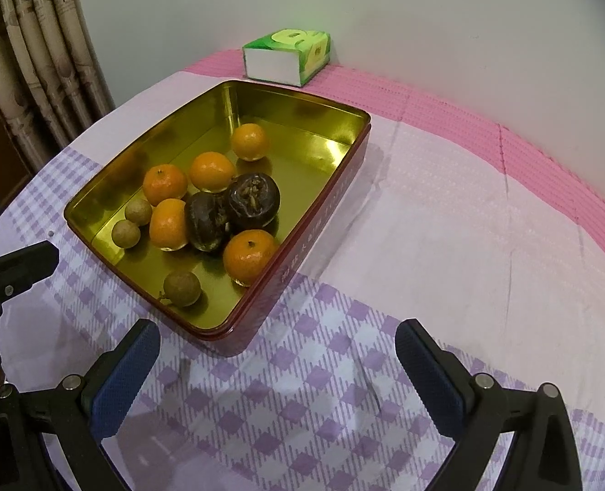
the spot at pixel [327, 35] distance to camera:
37.7 cm
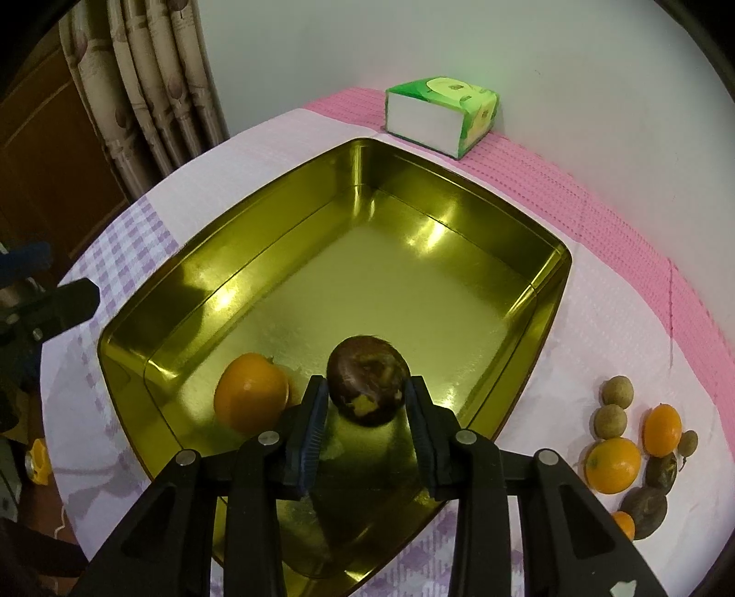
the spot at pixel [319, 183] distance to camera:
19.0 cm
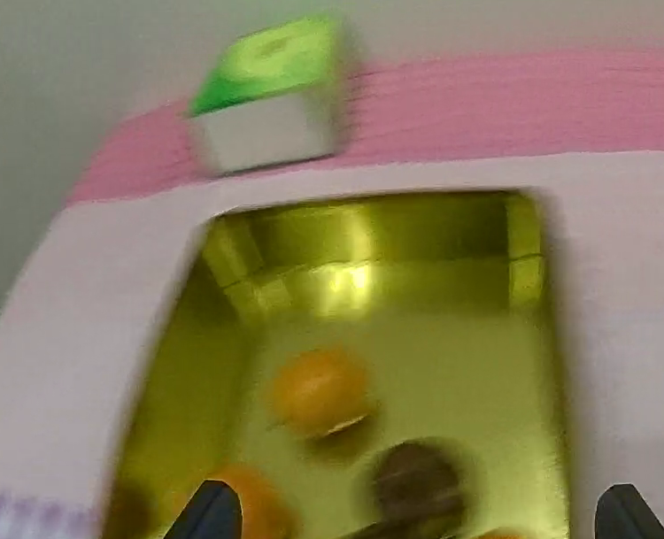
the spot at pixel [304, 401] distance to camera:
21.3 cm
